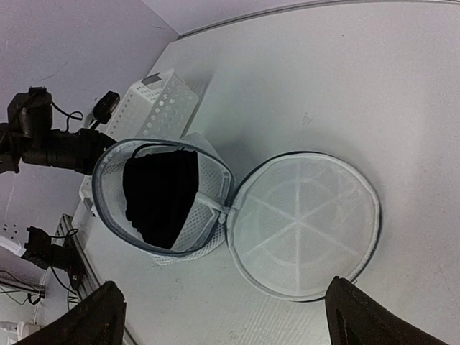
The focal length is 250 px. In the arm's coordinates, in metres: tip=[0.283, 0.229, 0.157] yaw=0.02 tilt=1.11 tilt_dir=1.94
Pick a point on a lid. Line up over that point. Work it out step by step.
Lid: pixel (304, 217)
Going straight down, the gripper lands at: (325, 294)
Offset right in the picture ≈ -0.006 m
Offset up in the picture ≈ 0.081 m
Picture right, in the arm's axes = (cos(yaw), sin(yaw)) = (cos(0.02), sin(0.02)) = (1.000, 0.020)
Picture up, in the arm's axes = (-sin(yaw), cos(yaw)) = (-0.020, 1.000)
Move = offset right × picture right + offset up × picture up = -0.006 × (1.000, 0.020) + 0.081 × (-0.020, 1.000) = (-0.008, 0.081) m
New position = tip + move = (0.283, 0.229) + (-0.008, 0.081) = (0.275, 0.310) m
Length of the move = √((-0.008)² + 0.081²) = 0.081 m
Lined up before moving (within 0.02 m)? 0.081 ≥ 0.02, so no
